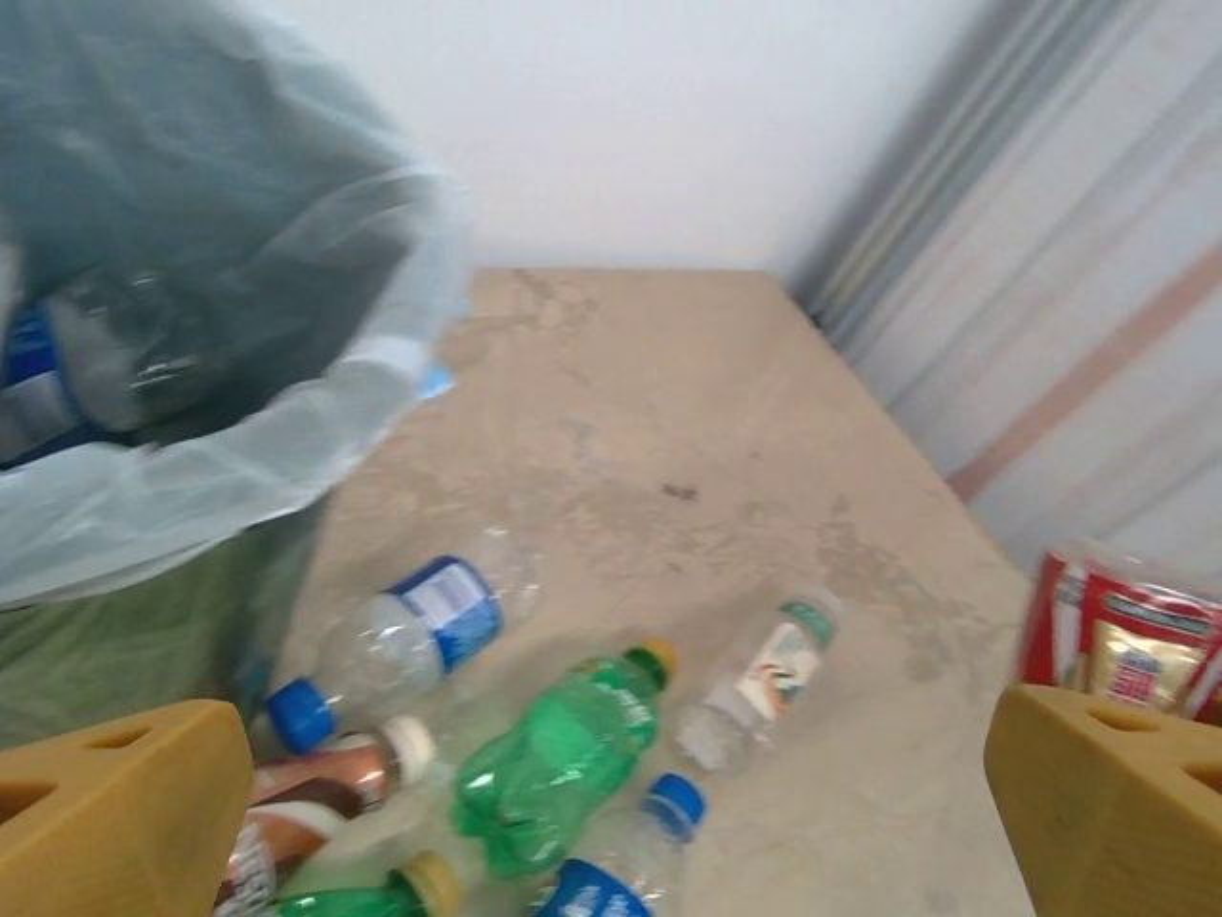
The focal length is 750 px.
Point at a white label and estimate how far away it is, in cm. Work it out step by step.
Location: (787, 660)
Edges: (759, 654), (801, 687)
Size in the image = √((801 - 759)² + (687 - 654)²) = 53 px
Real size ≈ 3.1 cm
Distance = focal length · real size / size in the image = 750 · 3.1 / 53 = 43.9 cm
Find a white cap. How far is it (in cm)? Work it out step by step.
Location: (409, 736)
Edges: (399, 718), (423, 774)
Size in the image = √((423 - 399)² + (774 - 718)²) = 61 px
Real size ≈ 2.8 cm
Distance = focal length · real size / size in the image = 750 · 2.8 / 61 = 34.4 cm
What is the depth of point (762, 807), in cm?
43.3
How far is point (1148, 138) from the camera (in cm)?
63.2
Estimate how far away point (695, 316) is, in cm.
75.9
